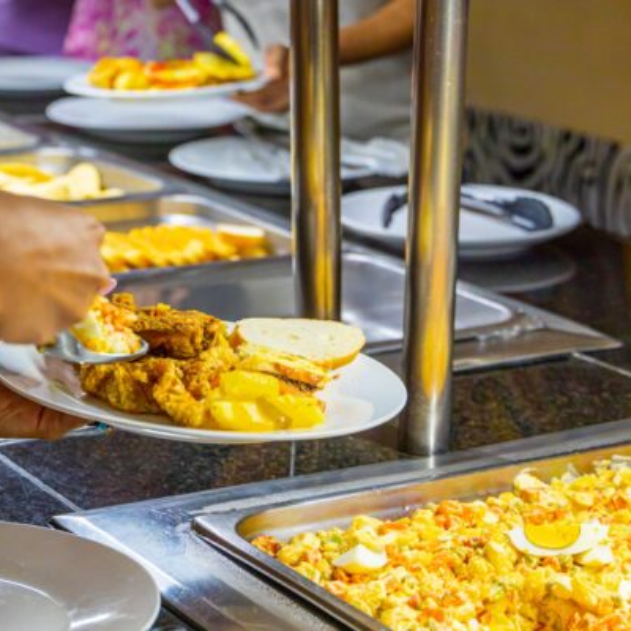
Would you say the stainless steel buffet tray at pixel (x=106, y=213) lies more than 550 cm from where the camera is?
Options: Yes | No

No

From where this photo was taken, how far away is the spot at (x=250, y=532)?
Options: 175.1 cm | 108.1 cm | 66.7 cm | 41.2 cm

175.1 cm

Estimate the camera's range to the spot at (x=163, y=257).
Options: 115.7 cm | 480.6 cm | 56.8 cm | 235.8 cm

235.8 cm

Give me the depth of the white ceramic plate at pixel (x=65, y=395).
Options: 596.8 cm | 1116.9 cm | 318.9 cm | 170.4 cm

170.4 cm

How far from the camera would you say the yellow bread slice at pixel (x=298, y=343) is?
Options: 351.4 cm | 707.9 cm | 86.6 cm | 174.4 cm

174.4 cm

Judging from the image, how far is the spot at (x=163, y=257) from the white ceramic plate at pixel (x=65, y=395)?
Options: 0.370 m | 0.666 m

0.666 m

